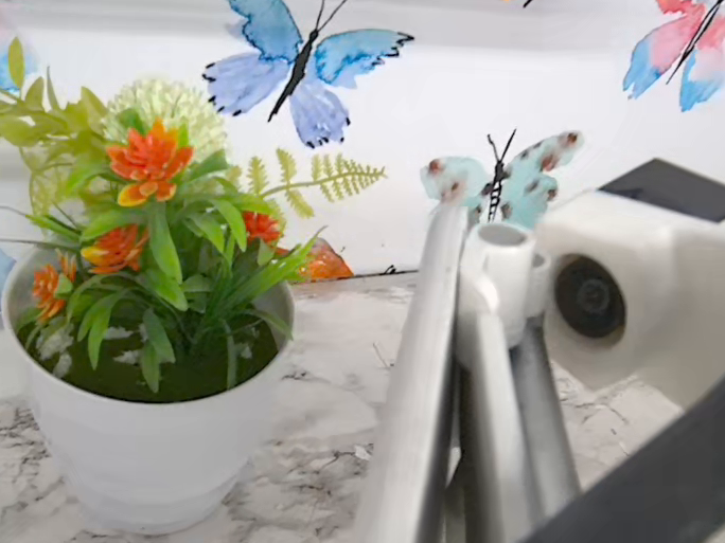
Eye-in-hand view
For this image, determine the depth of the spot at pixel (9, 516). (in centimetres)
34.9 centimetres, roughly.
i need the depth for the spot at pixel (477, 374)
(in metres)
It's about 0.119 metres away.
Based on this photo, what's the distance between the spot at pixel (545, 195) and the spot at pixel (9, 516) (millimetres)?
Straight line: 480 millimetres.
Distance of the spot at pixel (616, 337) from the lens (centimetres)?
It's 14.4 centimetres away.
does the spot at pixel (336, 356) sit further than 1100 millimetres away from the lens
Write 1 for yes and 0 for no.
0
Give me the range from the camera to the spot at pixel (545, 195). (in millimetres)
639 millimetres, roughly.
